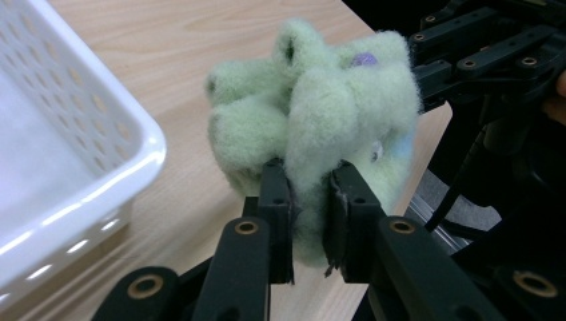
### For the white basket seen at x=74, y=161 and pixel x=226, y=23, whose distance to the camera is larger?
Pixel x=226, y=23.

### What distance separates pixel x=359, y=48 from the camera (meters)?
0.130 m.

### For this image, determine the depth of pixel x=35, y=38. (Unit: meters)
0.119 m.

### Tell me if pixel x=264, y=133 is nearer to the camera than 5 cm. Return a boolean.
False

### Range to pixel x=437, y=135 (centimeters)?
35.1 cm.

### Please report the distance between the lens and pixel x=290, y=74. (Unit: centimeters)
9.5 cm.

